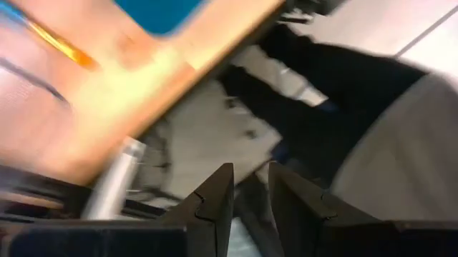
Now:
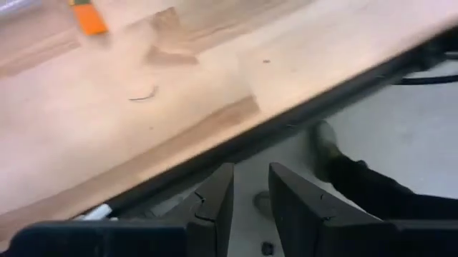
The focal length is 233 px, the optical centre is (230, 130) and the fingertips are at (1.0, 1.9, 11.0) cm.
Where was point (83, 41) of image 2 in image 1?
[89, 74]
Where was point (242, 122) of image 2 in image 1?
[184, 78]
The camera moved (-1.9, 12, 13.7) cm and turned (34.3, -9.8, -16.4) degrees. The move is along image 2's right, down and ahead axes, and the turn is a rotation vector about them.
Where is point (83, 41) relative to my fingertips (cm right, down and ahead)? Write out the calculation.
In image 1: (89, 74)
Lens distortion: small
Corrected for the turn = (89, 74) rotated by (-34.3, 9.8, 16.4) degrees = (140, 185)
Parallax in y = 185 - 41 = 144 px
Pixels from centre = 185 - 130 = 55 px
Depth = (focal length * move down - pixels from centre * move ahead) / parallax = (233 * 12 - 55 * 13.7) / 144 = (2796 - 753.5) / 144 = 2042.5 / 144 = 14.2 cm
Right of the camera ≈ -9.1 cm
Down from the camera ≈ -5.6 cm
Offset = (right, down, depth) - fingertips = (-9.1, -5.6, 14.2) - (1.0, 1.9, 11.0) = (-10.1, -7.5, 3.2) cm
Would the fingertips close on that exact spot? no
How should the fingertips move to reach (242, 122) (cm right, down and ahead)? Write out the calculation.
In image 1: (184, 78)
Lens distortion: small
Corrected for the turn = (184, 78) rotated by (-34.3, 9.8, 16.4) degrees = (220, 215)
Parallax in y = 215 - 122 = 93 px
Pixels from centre = 215 - 130 = 85 px
Depth = (focal length * move down - pixels from centre * move ahead) / parallax = (233 * 12 - 85 * 13.7) / 93 = (2796 - 1164.5) / 93 = 1631.5 / 93 = 17.5 cm
Right of the camera = (x - centre x) * depth / focal length = (242 - 230) * 17.5 / 233 = 0.9 cm
Down from the camera = (y - centre y) * depth / focal length = (122 - 130) * 17.5 / 233 = -0.6 cm
Offset = (right, down, depth) - fingertips = (0.9, -0.6, 17.5) - (1.0, 1.9, 11.0) = (-0.1, -2.5, 6.5) cm
Would the fingertips close on that exact spot? no
